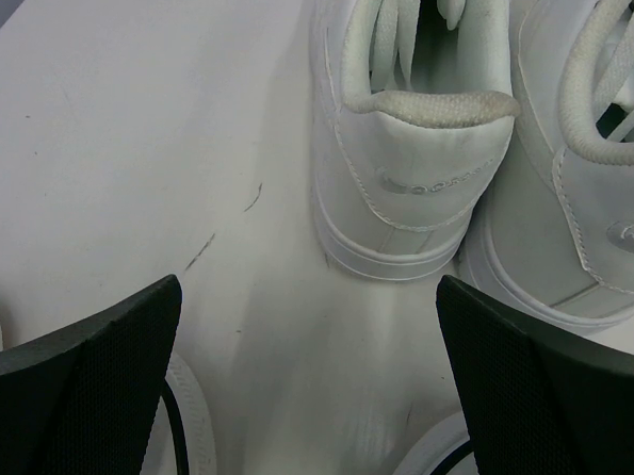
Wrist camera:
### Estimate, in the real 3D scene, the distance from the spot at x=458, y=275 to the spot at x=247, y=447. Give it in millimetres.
Approximately 127 mm.

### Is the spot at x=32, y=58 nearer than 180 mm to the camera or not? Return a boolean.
False

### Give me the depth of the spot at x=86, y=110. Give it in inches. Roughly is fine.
Approximately 10 in.

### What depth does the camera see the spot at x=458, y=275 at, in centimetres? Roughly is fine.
Approximately 21 cm.

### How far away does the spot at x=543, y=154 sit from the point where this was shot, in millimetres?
Approximately 138 mm.

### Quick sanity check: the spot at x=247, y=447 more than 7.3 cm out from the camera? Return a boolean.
True

